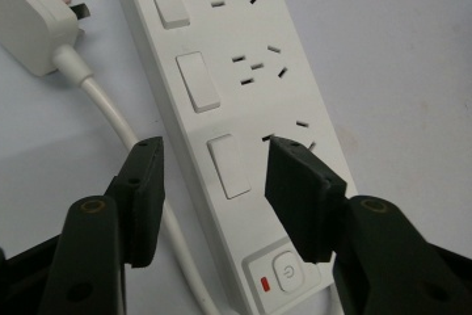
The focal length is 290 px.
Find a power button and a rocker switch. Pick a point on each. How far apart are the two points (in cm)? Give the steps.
Power button: at (287, 272), depth ≈ 13.6 cm
Rocker switch: at (228, 164), depth ≈ 13.7 cm
Offset in the image plane ≈ 5.9 cm
Depth offset = 13.7 − 13.6 = 0.1 cm
Total distance = √(offset in the image plane² + depth offset²) = √(5.9² + 0.1²) = 5.9 cm
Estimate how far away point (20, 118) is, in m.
0.137
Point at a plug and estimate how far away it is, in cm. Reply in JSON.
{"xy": [33, 33], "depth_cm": 11.8}
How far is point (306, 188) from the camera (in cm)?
8.2
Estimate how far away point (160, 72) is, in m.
0.136
